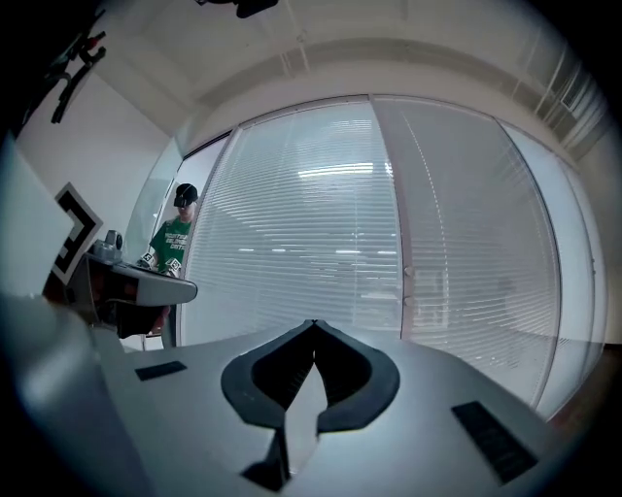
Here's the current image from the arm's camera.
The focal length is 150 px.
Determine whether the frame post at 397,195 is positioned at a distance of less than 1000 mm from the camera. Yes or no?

yes

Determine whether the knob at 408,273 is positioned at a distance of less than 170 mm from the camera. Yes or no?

no

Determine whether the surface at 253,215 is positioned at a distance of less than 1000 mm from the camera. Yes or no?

yes

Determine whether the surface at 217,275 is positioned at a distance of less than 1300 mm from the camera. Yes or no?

yes

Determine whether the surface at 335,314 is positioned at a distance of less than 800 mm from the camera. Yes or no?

yes

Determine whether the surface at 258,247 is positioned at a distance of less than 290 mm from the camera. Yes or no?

no

